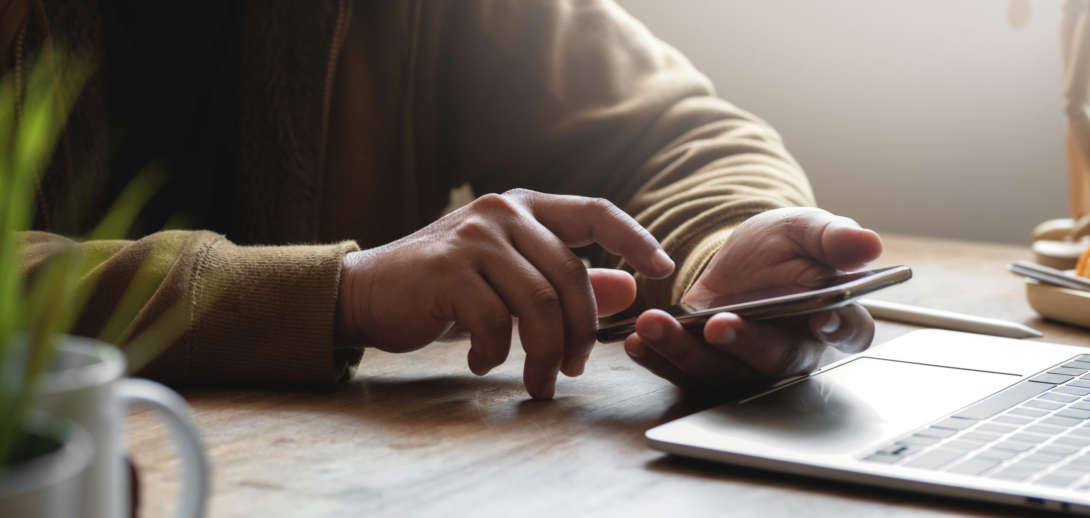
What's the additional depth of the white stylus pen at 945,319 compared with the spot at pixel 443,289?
14.9cm
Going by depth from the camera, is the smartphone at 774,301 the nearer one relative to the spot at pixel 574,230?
yes
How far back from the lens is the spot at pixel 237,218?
85.1cm
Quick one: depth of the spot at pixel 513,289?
54.7cm
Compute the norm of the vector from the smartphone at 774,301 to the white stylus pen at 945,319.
23.6cm
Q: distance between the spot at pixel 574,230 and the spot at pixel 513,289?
5.1cm
